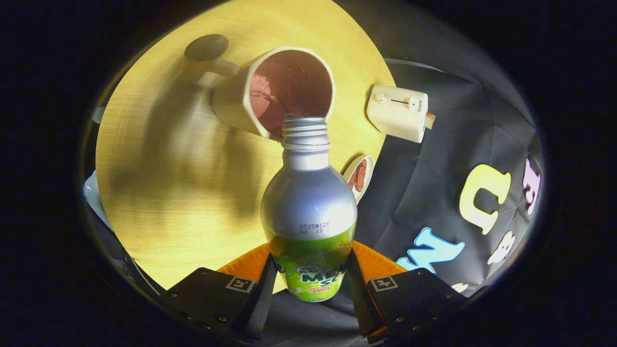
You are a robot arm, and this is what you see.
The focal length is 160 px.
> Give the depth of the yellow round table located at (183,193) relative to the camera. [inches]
The camera is 7.2 inches from the yellow round table located at (183,193).
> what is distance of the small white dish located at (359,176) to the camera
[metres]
I'd say 0.525 metres.
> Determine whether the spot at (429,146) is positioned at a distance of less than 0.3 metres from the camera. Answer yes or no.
no
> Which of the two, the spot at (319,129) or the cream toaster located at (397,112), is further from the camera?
The cream toaster located at (397,112) is further.
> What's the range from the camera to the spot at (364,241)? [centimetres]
69.5 centimetres from the camera.
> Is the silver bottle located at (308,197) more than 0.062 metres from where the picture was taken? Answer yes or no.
yes
